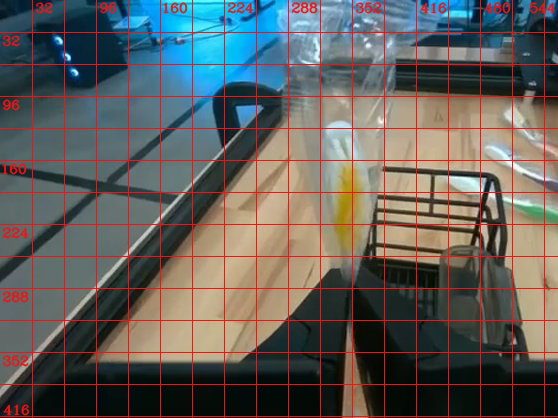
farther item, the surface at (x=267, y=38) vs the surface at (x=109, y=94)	surface at (x=267, y=38)
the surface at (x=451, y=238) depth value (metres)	0.31
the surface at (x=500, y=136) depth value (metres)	0.41
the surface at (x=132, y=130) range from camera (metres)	2.52
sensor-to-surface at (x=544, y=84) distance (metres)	0.44
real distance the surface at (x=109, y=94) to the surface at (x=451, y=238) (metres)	3.25
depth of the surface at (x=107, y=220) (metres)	1.83
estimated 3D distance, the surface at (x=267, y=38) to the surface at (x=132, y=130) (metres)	1.77
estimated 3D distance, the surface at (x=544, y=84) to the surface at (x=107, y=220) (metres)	1.80
